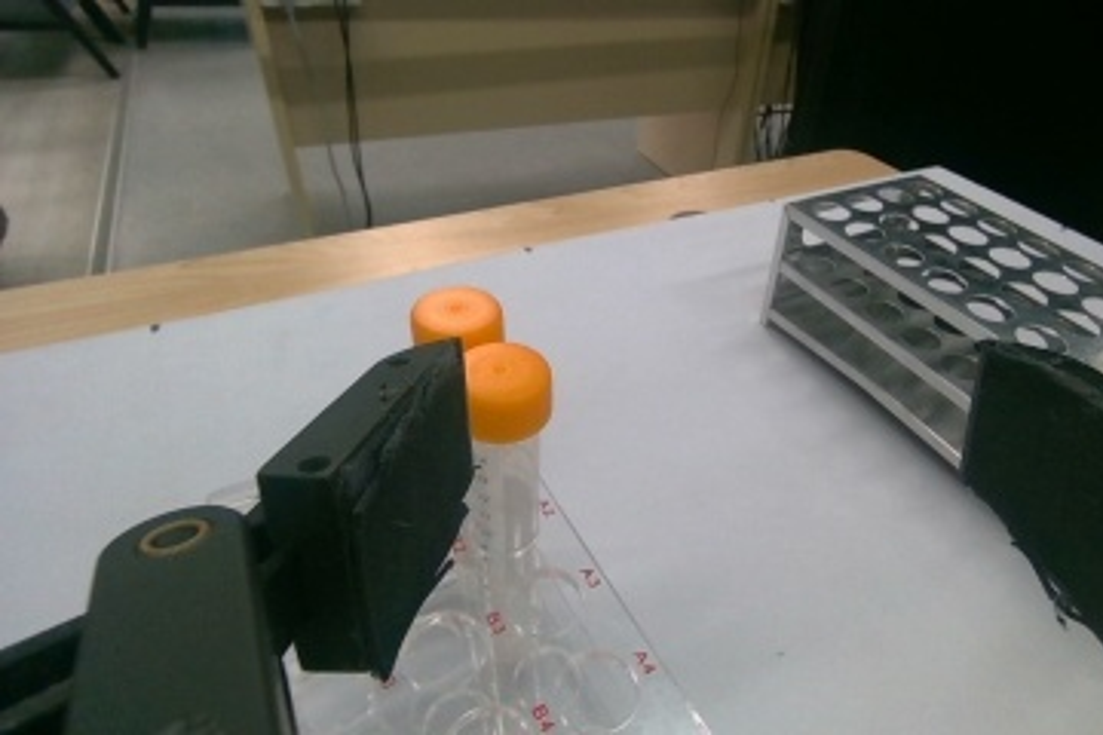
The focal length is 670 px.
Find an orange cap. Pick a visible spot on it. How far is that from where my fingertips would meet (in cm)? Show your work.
Where the fingertips would meet: pixel (709, 379), depth ≈ 11.2 cm
Orange cap: pixel (507, 369), depth ≈ 13.6 cm
Ahead = object depth - fingertip depth = 13.6 - 11.2 = 2.4 cm
Right of the fingertips ≈ -3.9 cm
Down from the fingertips ≈ -0.2 cm
Distance = √(ahead² + right² + down²) = √(2.4² + (-3.9)² + (-0.2)²) = 4.6 cm
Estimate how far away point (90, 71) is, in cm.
259.6
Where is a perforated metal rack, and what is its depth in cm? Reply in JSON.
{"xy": [917, 271], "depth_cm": 28.7}
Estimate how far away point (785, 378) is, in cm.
33.8
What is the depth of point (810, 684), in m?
0.215
